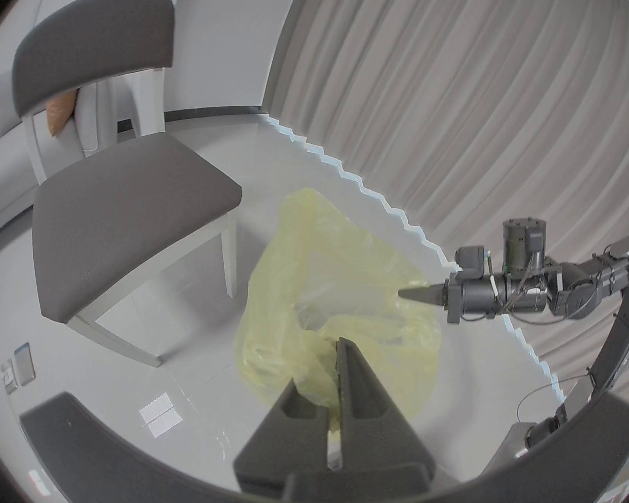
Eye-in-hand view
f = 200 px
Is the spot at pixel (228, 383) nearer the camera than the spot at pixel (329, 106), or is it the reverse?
The spot at pixel (228, 383) is the nearer one.

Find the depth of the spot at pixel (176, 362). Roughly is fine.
Maybe 475mm.

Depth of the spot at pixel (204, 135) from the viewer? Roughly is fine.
The depth is 1220mm.

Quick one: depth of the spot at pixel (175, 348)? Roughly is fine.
497mm from the camera.

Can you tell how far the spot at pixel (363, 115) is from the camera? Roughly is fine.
It's 1192mm away.

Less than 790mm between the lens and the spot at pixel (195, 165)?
Yes.

